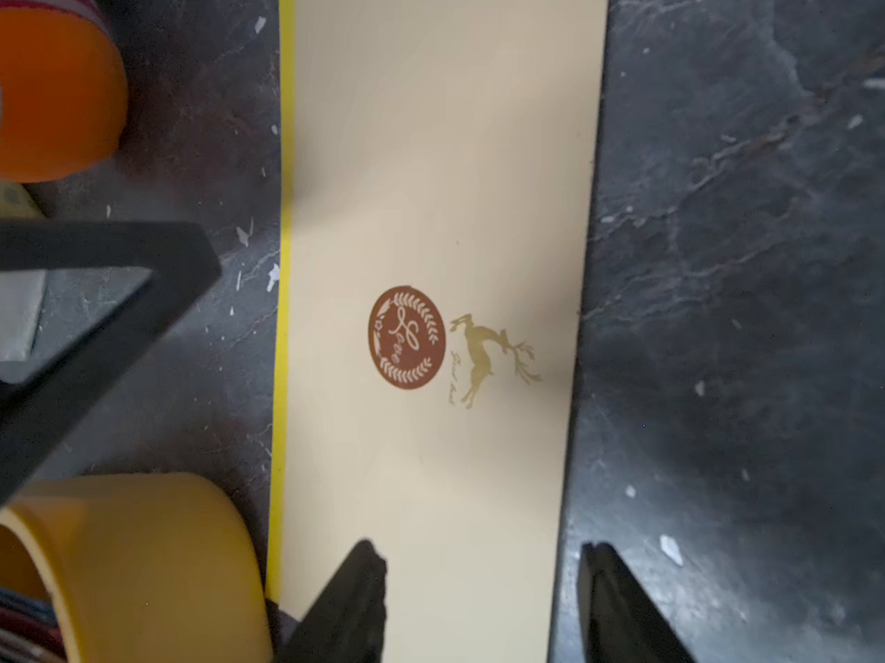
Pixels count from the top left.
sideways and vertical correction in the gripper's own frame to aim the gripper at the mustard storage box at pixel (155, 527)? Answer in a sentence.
Move 4.7 in left and 2.2 in down.
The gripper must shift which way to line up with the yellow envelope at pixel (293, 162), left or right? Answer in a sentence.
I'd say left.
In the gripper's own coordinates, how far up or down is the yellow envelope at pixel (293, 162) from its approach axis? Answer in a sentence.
It's 2.0 in up.
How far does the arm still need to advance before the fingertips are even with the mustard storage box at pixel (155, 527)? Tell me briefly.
Looks like 2.0 in.
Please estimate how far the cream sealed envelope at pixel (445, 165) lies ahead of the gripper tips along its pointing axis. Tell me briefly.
3.1 in forward.
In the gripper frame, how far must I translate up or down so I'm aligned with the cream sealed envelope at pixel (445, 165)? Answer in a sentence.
Jog 2.3 in up.
